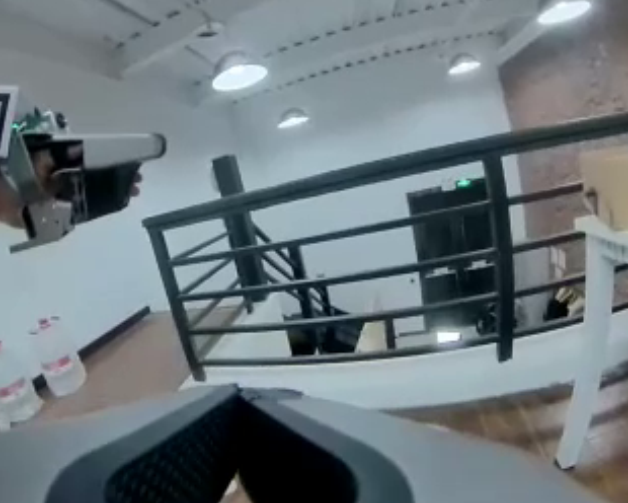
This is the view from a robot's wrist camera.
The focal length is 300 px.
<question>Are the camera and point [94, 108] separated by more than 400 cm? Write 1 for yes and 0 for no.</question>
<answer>0</answer>
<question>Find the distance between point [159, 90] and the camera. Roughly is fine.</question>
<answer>328 cm</answer>
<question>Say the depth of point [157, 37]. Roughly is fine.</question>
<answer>240 cm</answer>
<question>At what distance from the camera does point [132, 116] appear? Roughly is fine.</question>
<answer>280 cm</answer>
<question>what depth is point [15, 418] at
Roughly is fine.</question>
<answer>117 cm</answer>
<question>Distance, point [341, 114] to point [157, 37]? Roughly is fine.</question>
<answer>367 cm</answer>
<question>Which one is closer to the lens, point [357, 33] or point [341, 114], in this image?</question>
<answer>Point [357, 33]</answer>
